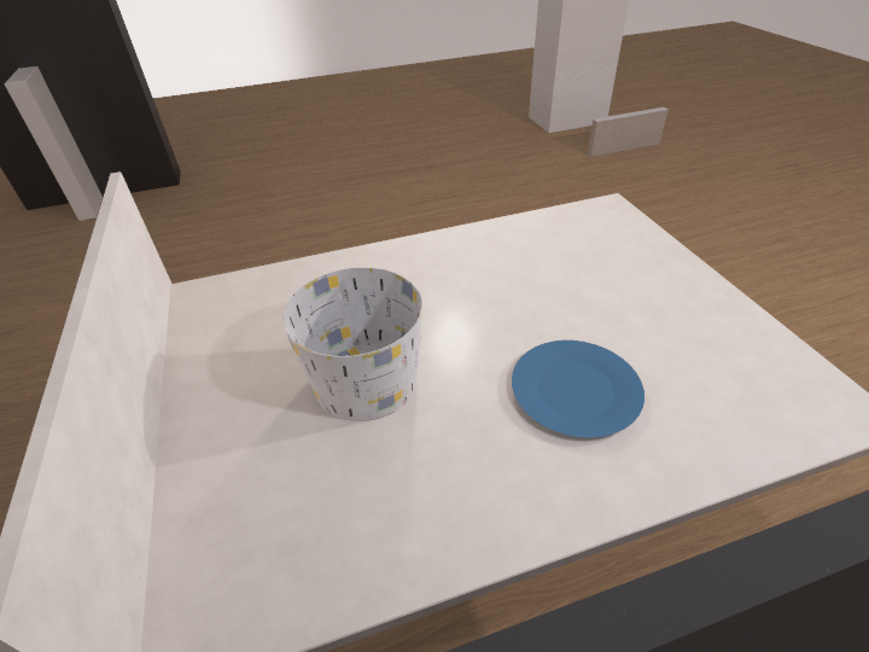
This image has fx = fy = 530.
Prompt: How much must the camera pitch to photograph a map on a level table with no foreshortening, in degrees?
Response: 48°

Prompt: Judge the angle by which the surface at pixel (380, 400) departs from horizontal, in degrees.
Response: 82°

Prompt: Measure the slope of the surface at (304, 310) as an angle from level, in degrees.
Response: 85°

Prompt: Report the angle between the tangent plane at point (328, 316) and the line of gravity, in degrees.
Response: 6°

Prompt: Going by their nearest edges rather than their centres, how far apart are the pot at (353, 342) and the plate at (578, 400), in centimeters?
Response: 18 cm

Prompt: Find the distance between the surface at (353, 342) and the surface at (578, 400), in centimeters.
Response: 47 cm

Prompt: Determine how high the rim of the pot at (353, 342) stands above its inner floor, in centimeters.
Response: 18 cm

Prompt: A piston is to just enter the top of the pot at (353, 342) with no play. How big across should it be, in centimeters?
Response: 24 cm

